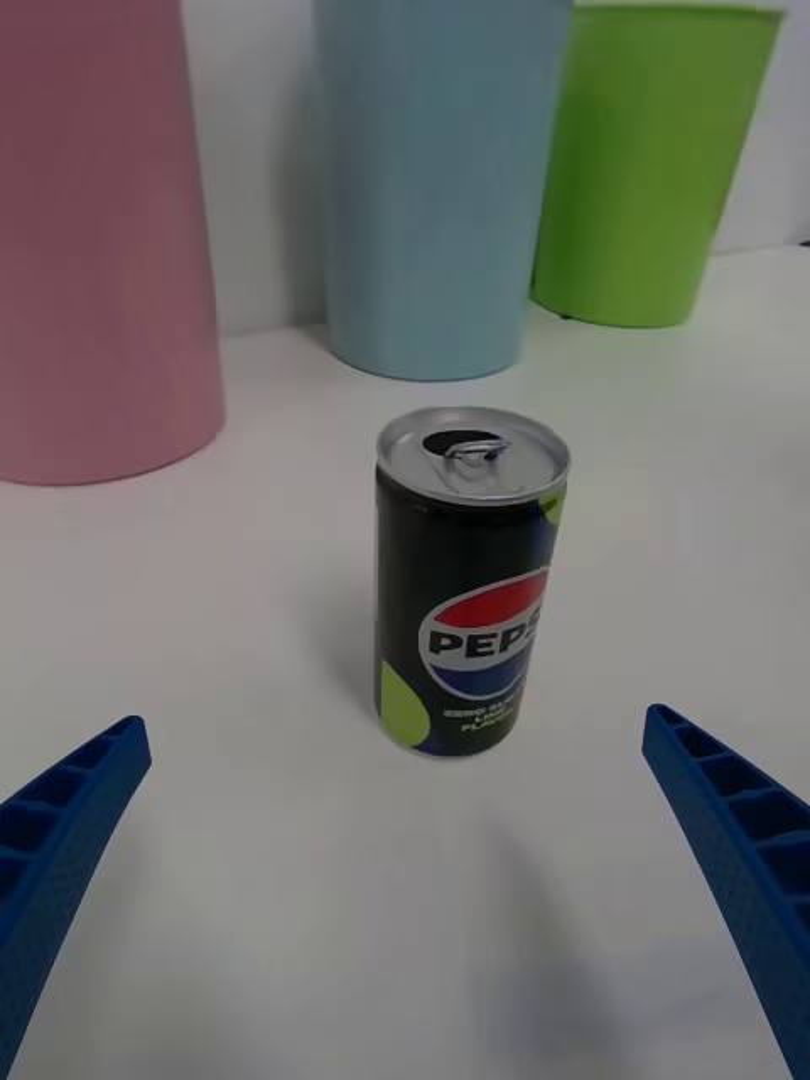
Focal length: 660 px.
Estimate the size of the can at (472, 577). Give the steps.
Real size ≈ 11.1 cm
Edge pixels: (472, 407), (472, 755)
Apparent size = 755 - 407 = 348 px
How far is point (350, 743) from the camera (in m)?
0.222
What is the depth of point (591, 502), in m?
0.353
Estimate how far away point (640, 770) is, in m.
0.214
